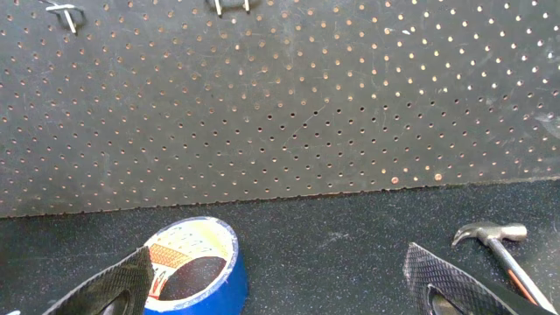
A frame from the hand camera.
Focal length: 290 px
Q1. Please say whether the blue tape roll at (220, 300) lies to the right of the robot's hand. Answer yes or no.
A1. no

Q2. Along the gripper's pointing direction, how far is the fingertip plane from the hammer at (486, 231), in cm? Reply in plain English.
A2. The hammer at (486, 231) lies ahead of the gripper tips, along the gripper axis, by 13.1 cm.

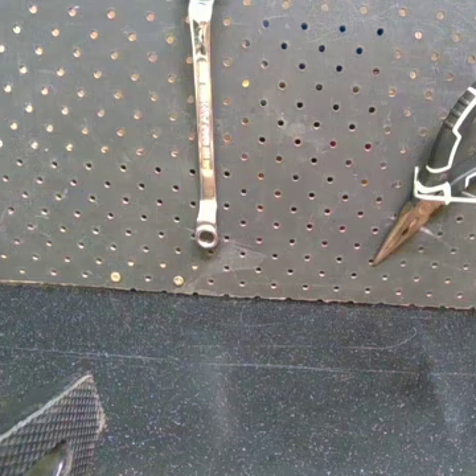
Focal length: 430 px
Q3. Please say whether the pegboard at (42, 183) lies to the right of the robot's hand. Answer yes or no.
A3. no

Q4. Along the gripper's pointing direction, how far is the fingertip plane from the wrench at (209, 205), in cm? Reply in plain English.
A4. The wrench at (209, 205) lies ahead of the gripper tips, along the gripper axis, by 22.6 cm.

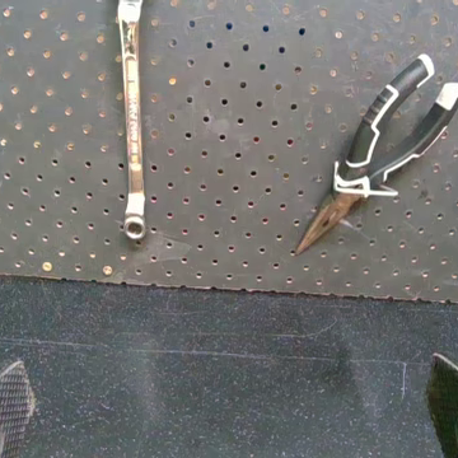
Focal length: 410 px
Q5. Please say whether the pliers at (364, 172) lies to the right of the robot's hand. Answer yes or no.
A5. yes

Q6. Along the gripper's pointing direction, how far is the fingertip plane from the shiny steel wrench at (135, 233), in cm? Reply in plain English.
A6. The shiny steel wrench at (135, 233) lies ahead of the gripper tips, along the gripper axis, by 22.5 cm.

